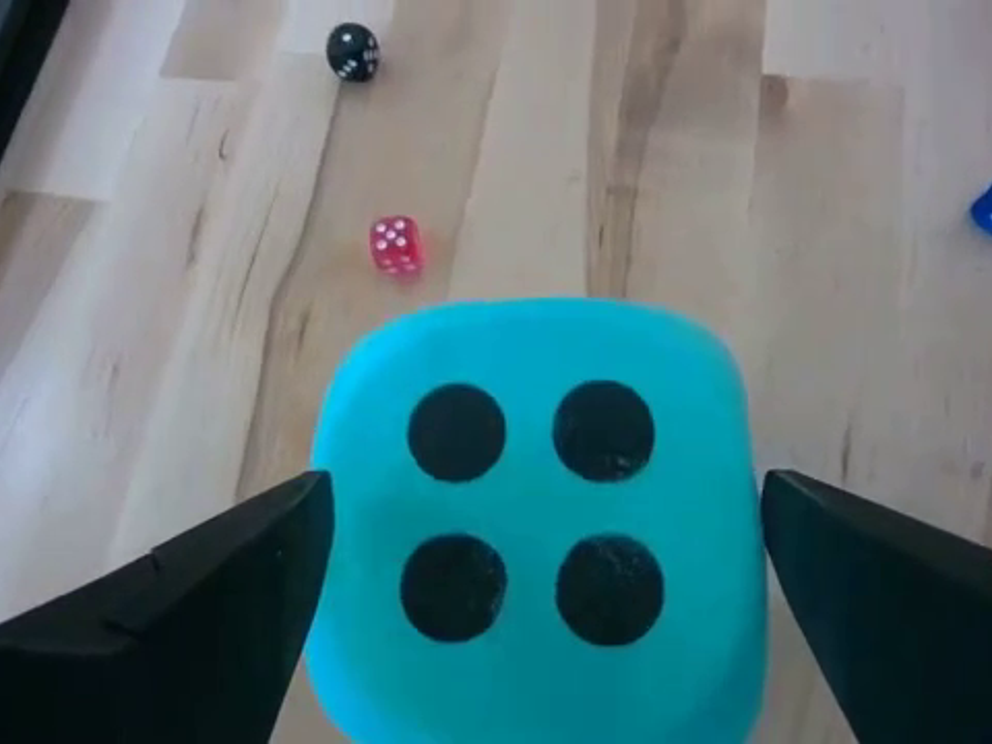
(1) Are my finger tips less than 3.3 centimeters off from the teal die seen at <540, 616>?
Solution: yes
